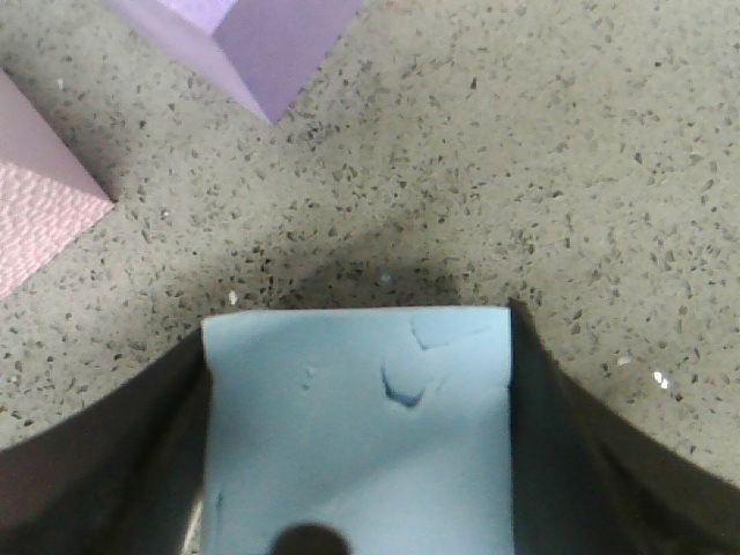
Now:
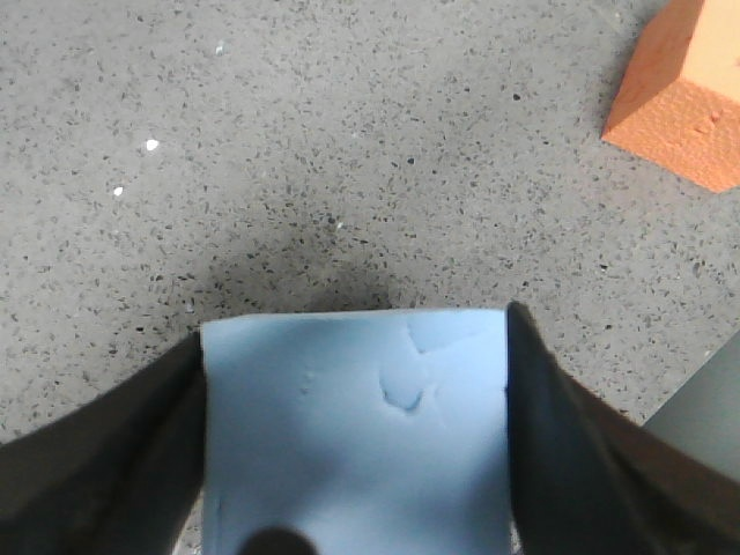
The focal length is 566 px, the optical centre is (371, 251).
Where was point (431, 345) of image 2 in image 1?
moved
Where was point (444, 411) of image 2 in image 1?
moved
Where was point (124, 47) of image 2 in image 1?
[608, 200]
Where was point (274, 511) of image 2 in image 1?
moved
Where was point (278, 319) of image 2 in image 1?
moved
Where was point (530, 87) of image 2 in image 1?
out of view
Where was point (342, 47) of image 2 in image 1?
out of view
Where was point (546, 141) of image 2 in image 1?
out of view
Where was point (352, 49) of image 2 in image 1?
out of view
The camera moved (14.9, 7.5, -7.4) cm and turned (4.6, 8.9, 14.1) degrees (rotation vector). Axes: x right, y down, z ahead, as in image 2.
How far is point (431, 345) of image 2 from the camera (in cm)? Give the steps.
Same point in image 1: it moved, so can't triangulate
Estimated depth: about 10.3 cm
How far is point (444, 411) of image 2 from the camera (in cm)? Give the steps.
Same point in image 1: it moved, so can't triangulate
Estimated depth: about 10.1 cm
